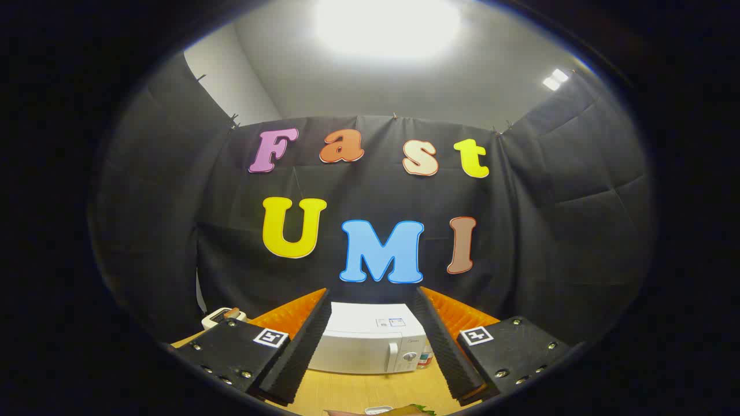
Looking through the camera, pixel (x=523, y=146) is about 77 cm away.
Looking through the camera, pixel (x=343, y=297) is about 72 cm away.
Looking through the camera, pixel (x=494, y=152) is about 91 cm away.
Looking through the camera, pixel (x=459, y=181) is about 87 cm away.
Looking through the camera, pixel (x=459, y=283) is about 76 cm away.
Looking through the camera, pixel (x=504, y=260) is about 75 cm away.
